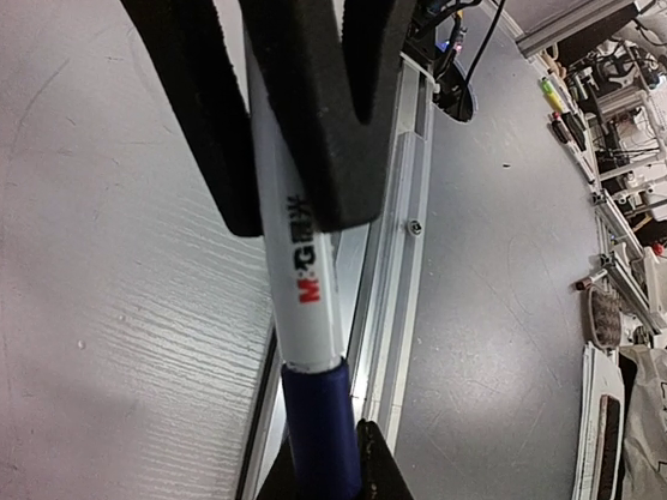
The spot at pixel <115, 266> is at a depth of 17.7 cm.
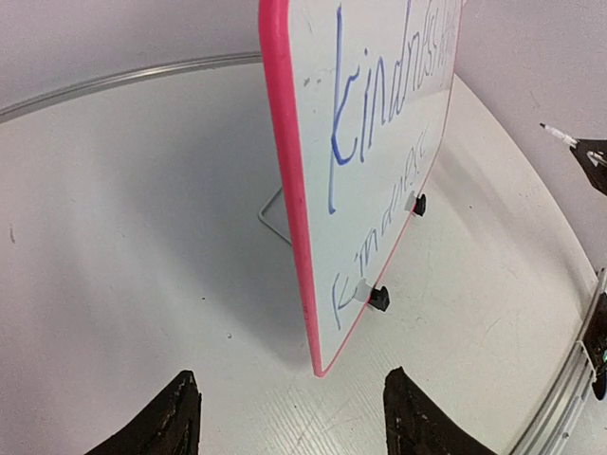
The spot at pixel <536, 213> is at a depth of 53.7 cm.
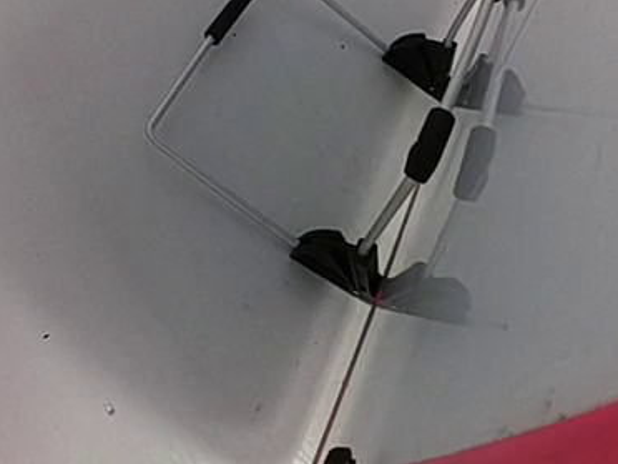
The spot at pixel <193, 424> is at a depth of 25.1 cm.
